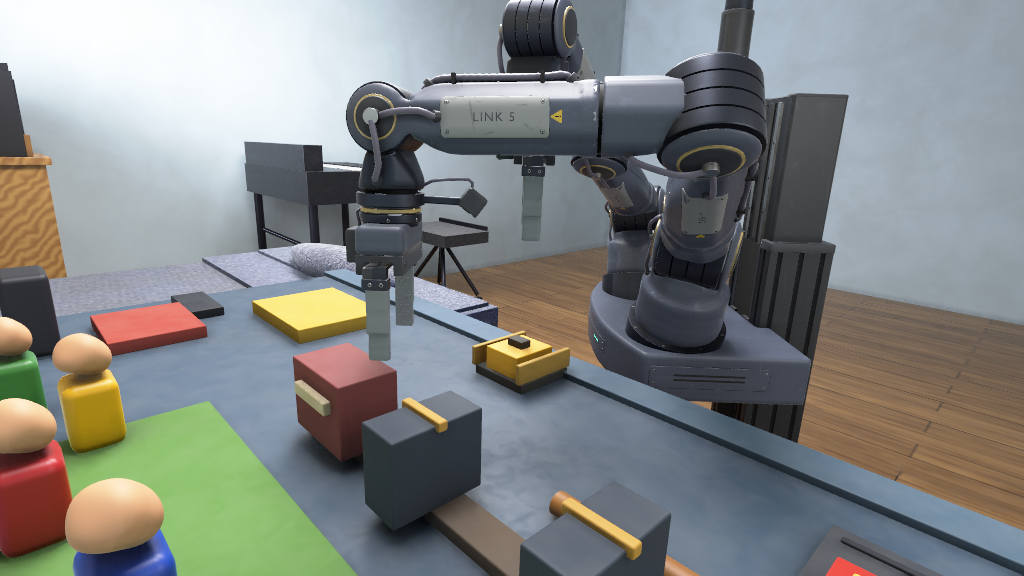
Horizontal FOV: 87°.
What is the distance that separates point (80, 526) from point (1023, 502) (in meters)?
2.566

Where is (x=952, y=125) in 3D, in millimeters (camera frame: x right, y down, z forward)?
(3182, -1174, 3877)

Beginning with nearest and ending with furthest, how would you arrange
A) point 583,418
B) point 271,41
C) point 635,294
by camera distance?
1. point 583,418
2. point 635,294
3. point 271,41

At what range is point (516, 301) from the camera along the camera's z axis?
155.26 inches

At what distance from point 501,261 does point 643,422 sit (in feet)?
14.602

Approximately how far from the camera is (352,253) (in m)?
0.561

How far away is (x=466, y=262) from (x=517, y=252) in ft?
2.101

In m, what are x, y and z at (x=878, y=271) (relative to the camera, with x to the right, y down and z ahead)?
(2.969, -0.134, 4.348)

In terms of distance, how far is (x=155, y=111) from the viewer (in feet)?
9.828

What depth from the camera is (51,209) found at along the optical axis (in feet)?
7.613

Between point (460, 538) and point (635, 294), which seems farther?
point (635, 294)

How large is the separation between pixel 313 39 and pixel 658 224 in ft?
11.318

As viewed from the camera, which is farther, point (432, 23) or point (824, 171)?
point (432, 23)

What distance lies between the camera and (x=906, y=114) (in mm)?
4058

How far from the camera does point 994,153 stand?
3740 mm

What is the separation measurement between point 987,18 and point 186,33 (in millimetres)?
5127

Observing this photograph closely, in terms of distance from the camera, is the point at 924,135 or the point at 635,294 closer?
the point at 635,294

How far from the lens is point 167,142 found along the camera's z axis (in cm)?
306.5

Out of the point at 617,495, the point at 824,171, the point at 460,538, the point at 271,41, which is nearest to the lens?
the point at 617,495

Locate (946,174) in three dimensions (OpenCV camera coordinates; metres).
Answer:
(3.193, -0.834, 3.945)

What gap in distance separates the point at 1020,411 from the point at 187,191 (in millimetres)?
4482

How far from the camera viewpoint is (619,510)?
37.1 centimetres

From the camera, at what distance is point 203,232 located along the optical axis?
3290 millimetres
